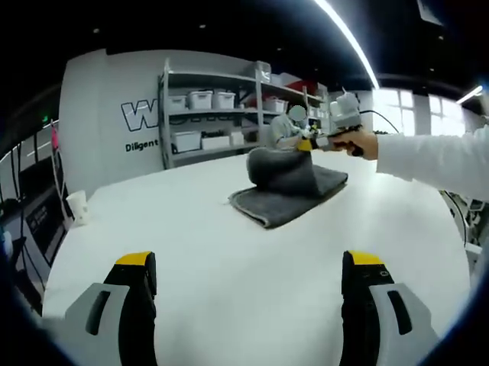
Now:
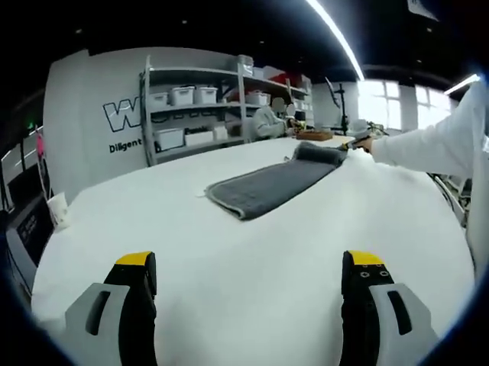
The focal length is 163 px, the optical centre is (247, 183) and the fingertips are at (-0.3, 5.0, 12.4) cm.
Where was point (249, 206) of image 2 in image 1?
[273, 216]
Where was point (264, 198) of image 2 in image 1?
[287, 208]
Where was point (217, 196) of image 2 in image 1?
[241, 204]
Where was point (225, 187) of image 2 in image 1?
[249, 196]
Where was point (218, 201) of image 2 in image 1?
[243, 209]
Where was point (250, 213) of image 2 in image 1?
[274, 222]
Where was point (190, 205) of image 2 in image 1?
[212, 211]
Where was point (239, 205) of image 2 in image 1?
[264, 214]
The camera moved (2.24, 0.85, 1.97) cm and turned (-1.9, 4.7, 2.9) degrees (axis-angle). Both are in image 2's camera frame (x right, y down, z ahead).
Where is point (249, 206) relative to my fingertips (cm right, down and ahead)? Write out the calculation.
Match in image 1: (273, 216)
Lens distortion: small
With the camera's turn undone = (273, 216) rotated by (1.9, -4.7, -2.9) degrees = (261, 209)
Parallax in x = 261 − 249 = 12 px
Pixels from centre = 261 − 247 = 14 px
Depth = (focal length × move right − pixels from centre × move ahead) / parallax = (163 × 2.24 − 14 × 1.97) / 12 = (365.12 − 27.58) / 12 = 337.54 / 12 = 28.1 cm
Right of the camera ≈ 0.3 cm
Down from the camera ≈ 4.2 cm
Offset = (right, down, depth) − fingertips = (0.3, 4.2, 28.1) − (-0.3, 5.0, 12.4) = (0.6, -0.8, 15.7) cm
Between the fingers? no
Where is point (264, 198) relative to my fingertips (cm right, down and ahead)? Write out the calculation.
Match in image 1: (287, 208)
Lens distortion: small
With the camera's turn undone = (287, 208) rotated by (1.9, -4.7, -2.9) degrees = (274, 200)
Parallax in x = 274 − 264 = 10 px
Pixels from centre = 274 − 247 = 27 px
Depth = (focal length × move right − pixels from centre × move ahead) / parallax = (163 × 2.24 − 27 × 1.97) / 10 = (365.12 − 53.19) / 10 = 311.93 / 10 = 31.2 cm
Right of the camera = (x − centre x) × depth / focal length = (264 − 247) × 31.2 / 163 = 3.3 cm
Down from the camera = (y − centre y) × depth / focal length = (198 − 183) × 31.2 / 163 = 2.9 cm
Offset = (right, down, depth) − fingertips = (3.3, 2.9, 31.2) − (-0.3, 5.0, 12.4) = (3.6, -2.1, 18.8) cm
Between the fingers? no
